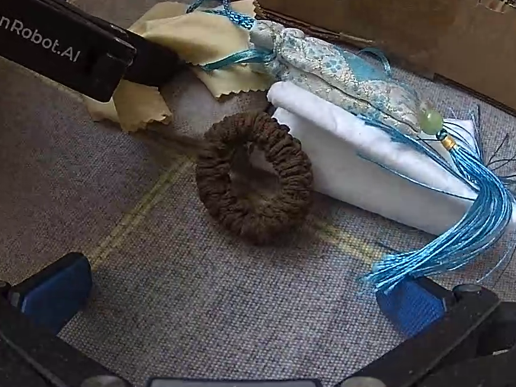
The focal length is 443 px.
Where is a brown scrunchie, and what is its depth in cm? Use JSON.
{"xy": [255, 187], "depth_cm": 16.2}
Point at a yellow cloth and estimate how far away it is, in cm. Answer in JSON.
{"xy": [190, 36], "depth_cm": 18.4}
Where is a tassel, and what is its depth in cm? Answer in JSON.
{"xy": [445, 237], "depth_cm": 12.9}
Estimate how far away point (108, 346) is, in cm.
13.3
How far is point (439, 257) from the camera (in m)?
0.129
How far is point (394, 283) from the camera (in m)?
0.130
